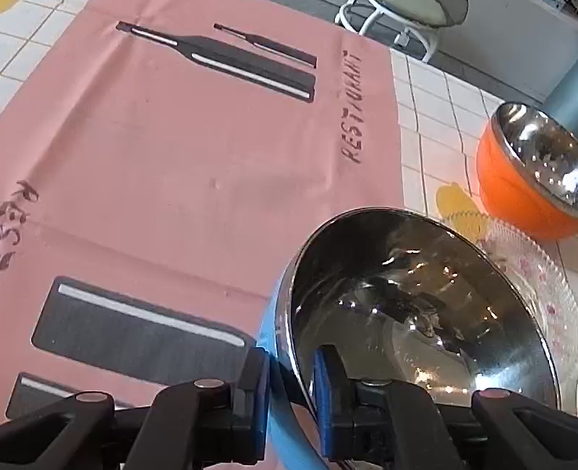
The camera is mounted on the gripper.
[request] What's the depth of pixel x=463, y=360 in this frame?
A. 8 in
B. 5 in
C. 3 in
D. 13 in
[reply] A. 8 in
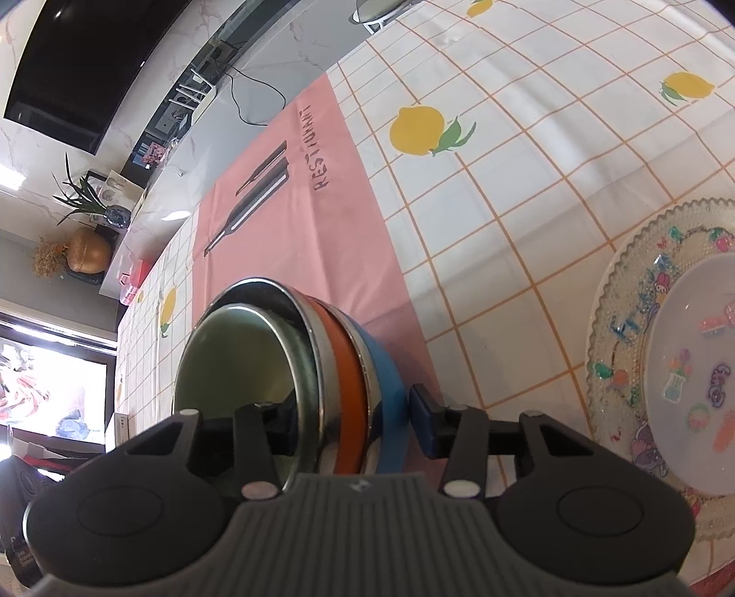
[request] What's the depth of pixel x=225, y=92 in this frame?
A. 82 in
B. 44 in
[reply] B. 44 in
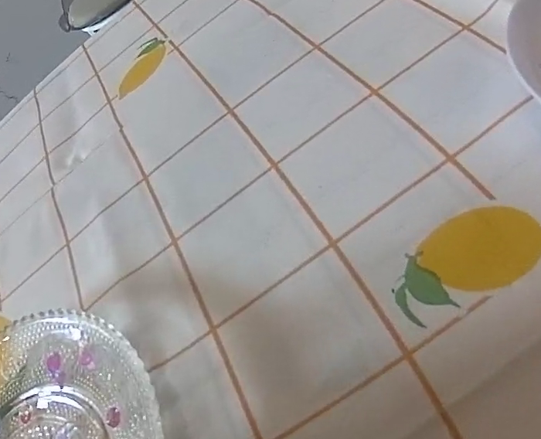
[request] What's the depth of pixel x=468, y=337 in this frame?
A. 6 in
B. 8 in
C. 3 in
D. 4 in
[reply] A. 6 in
